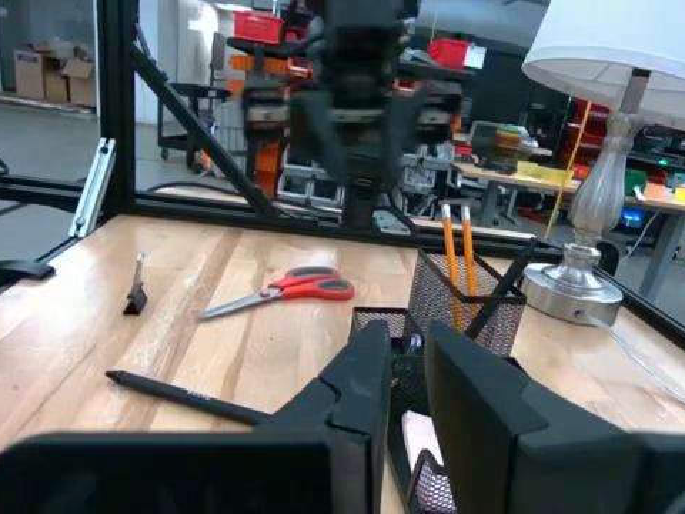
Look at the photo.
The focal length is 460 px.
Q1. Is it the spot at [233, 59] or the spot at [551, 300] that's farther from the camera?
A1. The spot at [233, 59]

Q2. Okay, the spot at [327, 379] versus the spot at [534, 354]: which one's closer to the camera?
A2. The spot at [327, 379]

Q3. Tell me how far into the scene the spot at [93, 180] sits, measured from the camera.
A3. 62.2 centimeters

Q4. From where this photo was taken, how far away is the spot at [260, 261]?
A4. 59.3 centimeters

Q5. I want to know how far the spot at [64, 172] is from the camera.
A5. 325.3 centimeters

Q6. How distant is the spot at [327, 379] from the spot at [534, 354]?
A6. 43.9 centimeters

